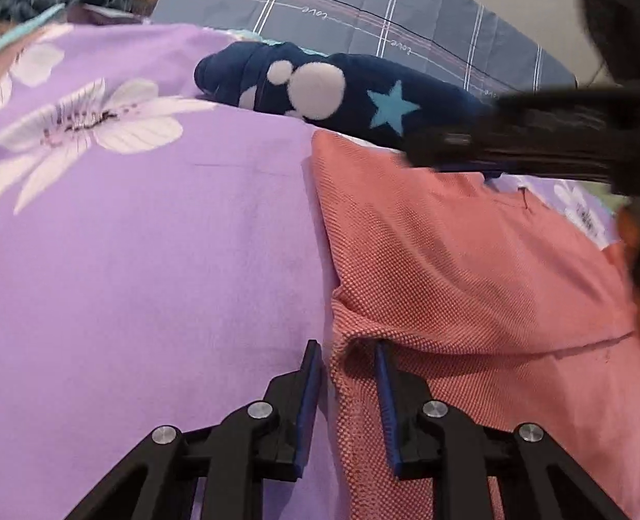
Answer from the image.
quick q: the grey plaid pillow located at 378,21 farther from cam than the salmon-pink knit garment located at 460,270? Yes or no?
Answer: Yes.
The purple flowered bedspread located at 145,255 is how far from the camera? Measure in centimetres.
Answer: Looking through the camera, the purple flowered bedspread located at 145,255 is about 12.7 centimetres away.
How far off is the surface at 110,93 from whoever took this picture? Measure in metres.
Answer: From the viewpoint of this photo, the surface at 110,93 is 0.255 metres away.
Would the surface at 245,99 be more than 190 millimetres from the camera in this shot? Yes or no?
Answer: Yes.
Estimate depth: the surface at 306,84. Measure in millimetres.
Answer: The surface at 306,84 is at a depth of 289 millimetres.
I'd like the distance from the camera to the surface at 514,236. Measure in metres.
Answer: Measured from the camera, the surface at 514,236 is 0.229 metres away.
